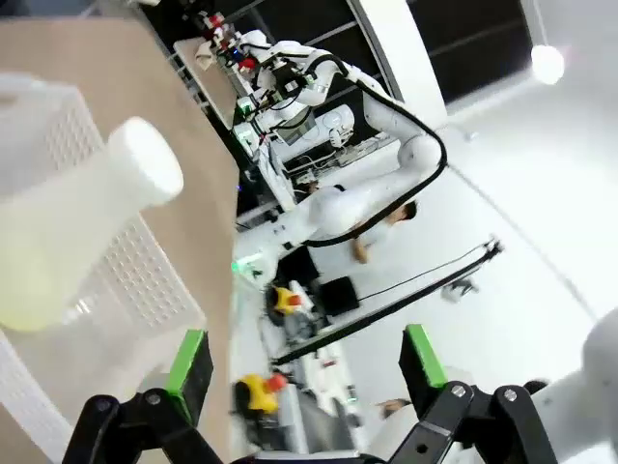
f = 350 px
1. Tell me the distance between the camera and the spot at (341, 128). (in metres) Answer in JSON.
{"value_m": 3.67}
2. Compute the depth of the spot at (166, 147) in camera coordinates. (in metres) Answer in JSON.
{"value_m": 0.20}
3. Which is at less depth: the spot at (311, 135) or the spot at (463, 73)? Answer in JSON.
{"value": "spot at (311, 135)"}
4. What's the depth to the spot at (609, 240) in metres? Answer in JSON.
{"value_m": 2.30}
5. camera to the spot at (553, 267) distance pls
(in metres) Answer in JSON.
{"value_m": 2.51}
6. Estimate the real-world distance between the spot at (311, 135) and the spot at (553, 267). (in metres) Answer in JSON.
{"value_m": 2.82}
